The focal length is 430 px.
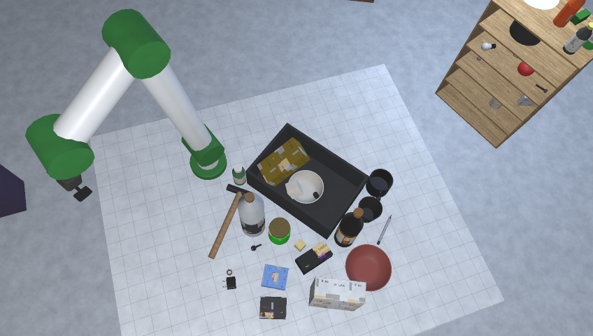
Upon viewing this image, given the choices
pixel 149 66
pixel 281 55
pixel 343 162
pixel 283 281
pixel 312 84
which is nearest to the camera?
pixel 149 66

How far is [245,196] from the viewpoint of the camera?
1331 millimetres

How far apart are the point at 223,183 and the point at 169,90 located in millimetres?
608

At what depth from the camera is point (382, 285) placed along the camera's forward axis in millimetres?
1503

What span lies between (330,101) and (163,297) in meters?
1.03

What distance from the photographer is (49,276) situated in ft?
7.08

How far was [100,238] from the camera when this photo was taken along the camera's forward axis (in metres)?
2.25

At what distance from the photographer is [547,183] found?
99.28 inches

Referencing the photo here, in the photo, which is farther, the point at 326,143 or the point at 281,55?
the point at 281,55

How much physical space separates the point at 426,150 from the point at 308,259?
687 millimetres

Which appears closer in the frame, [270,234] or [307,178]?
[270,234]

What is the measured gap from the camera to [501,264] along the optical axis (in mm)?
2306

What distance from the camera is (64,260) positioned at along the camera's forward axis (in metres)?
2.20

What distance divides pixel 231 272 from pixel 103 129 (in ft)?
4.80

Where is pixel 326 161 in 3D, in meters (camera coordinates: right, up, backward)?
(0.118, 0.026, -1.693)

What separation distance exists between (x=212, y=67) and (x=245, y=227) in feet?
5.05

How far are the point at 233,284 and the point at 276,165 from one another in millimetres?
447

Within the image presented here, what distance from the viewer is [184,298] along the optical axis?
1.49 meters

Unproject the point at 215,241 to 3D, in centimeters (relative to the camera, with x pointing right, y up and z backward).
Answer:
(-29.7, -26.9, -155.9)

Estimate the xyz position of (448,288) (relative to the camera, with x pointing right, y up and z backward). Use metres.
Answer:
(0.552, -0.438, -1.554)

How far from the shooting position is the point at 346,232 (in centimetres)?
143.3

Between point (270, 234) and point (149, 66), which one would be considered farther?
point (270, 234)

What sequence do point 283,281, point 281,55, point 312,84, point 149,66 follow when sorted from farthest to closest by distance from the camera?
1. point 281,55
2. point 312,84
3. point 283,281
4. point 149,66
